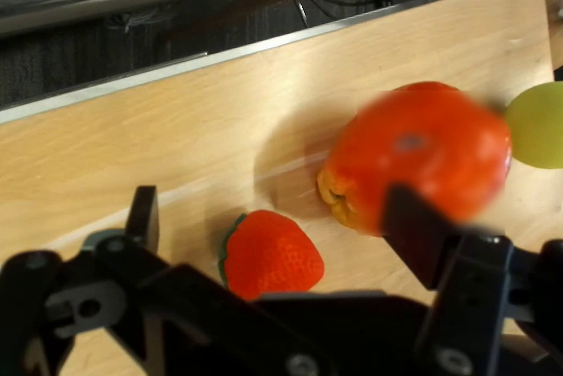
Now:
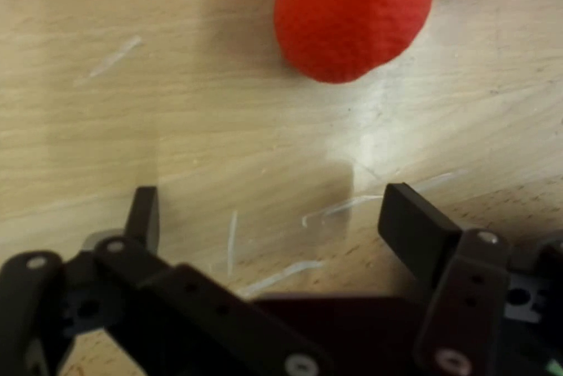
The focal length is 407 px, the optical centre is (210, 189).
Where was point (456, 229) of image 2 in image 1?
on the gripper
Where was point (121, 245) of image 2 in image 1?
on the gripper
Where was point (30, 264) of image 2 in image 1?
on the gripper
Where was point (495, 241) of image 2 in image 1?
on the gripper
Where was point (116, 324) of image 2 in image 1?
on the gripper
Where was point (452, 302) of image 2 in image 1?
on the gripper
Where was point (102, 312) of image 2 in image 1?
on the gripper
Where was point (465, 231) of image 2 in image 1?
on the gripper
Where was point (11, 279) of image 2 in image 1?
on the gripper
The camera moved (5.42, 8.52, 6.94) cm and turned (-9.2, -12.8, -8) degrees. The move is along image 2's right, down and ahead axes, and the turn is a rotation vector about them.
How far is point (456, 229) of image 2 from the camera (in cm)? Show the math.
Match in image 1: it moves with the camera, so can't triangulate
Depth ≈ 12.0 cm
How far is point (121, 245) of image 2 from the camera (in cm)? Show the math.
Match in image 1: it moves with the camera, so can't triangulate
Depth ≈ 11.0 cm
